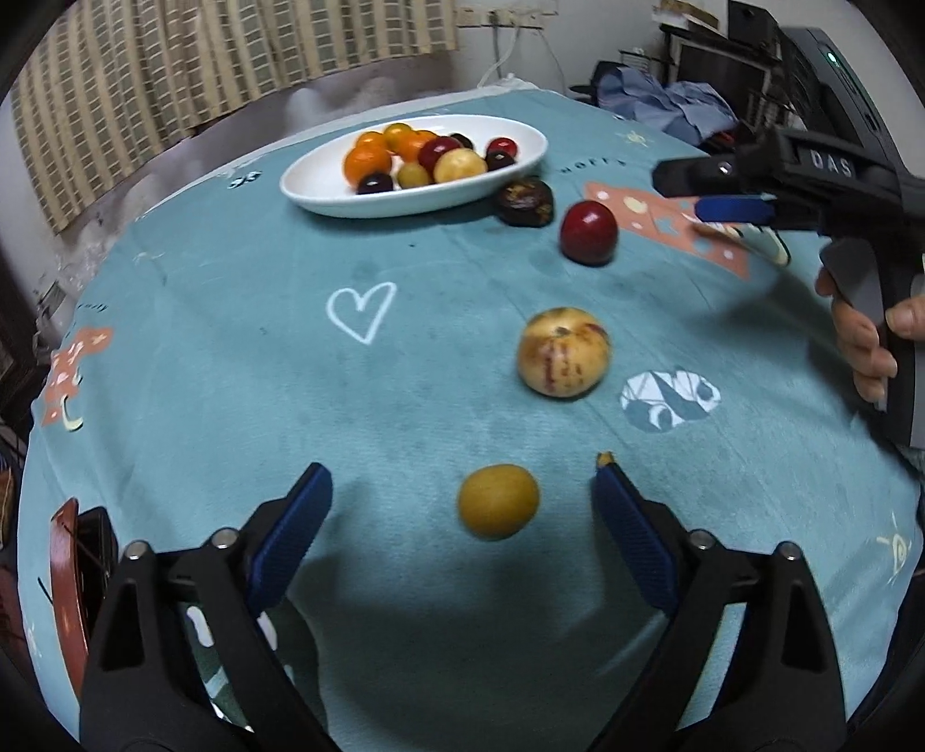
**Question:** Out of the dark red fruit at (589, 231) and the white plate, which one is the farther away? Answer in a sentence.
**Answer:** I'd go with the white plate.

**Question:** i wonder if the pale yellow fruit at (563, 353) is wider than 6 centimeters
True or false?
**Answer:** false

**Question:** depth from camera for the pale yellow fruit at (563, 353)
Give it in cm. Tell me briefly.
**Answer:** 13.2 centimeters or so.

**Question:** Estimate the distance from the camera to the teal printed cloth. Give it in cm. Tell me briefly.
**Answer:** Estimated at 18.9 centimeters.

